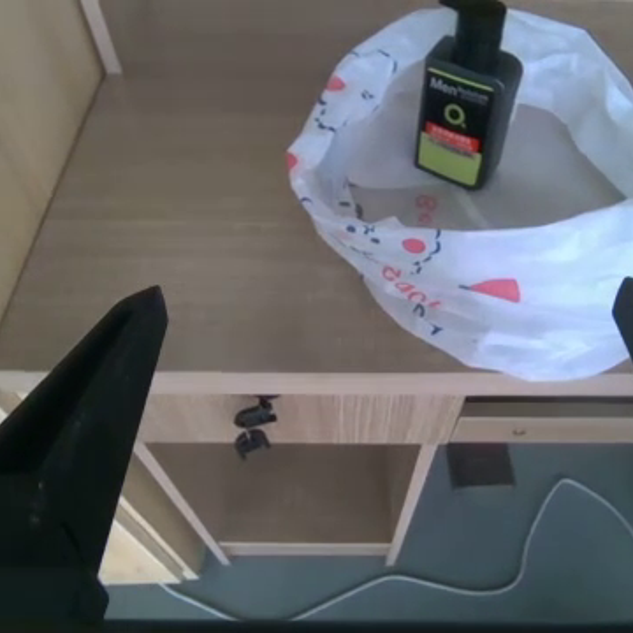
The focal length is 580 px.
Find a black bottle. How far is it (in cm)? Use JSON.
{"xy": [472, 72], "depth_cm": 39.1}
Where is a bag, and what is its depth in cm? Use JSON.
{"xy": [493, 264], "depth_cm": 27.8}
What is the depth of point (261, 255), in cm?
42.9
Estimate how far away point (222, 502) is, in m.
0.86
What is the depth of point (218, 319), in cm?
39.7
